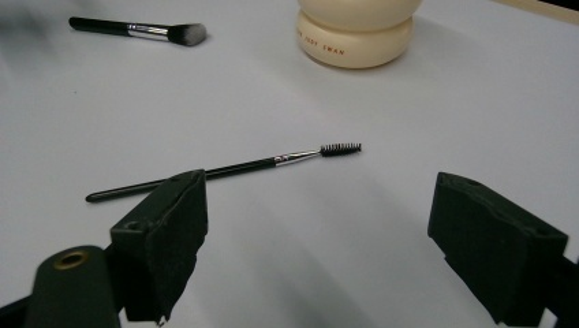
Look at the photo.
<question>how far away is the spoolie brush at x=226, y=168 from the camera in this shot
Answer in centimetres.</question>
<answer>18.5 cm</answer>
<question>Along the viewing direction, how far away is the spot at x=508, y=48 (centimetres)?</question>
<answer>26.8 cm</answer>
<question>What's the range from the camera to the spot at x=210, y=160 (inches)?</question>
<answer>7.6 in</answer>
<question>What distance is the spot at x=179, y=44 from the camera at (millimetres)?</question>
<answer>288 mm</answer>
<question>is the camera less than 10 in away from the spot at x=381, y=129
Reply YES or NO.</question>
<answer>YES</answer>
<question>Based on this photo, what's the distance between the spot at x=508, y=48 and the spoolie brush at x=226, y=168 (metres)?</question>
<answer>0.275 m</answer>
